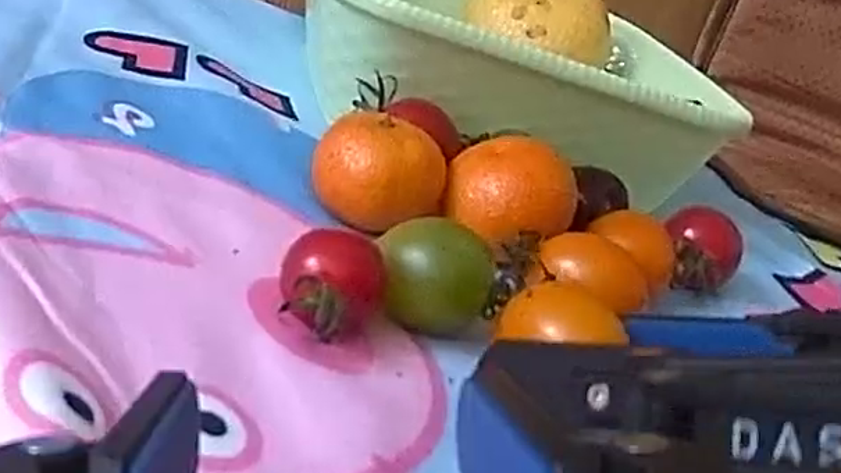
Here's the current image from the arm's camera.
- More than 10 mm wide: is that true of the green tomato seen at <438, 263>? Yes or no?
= Yes
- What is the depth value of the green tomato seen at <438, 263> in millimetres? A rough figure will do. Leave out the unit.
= 250
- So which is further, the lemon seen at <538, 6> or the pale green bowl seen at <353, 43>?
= lemon
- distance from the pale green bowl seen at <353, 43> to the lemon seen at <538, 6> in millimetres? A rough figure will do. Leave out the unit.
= 133
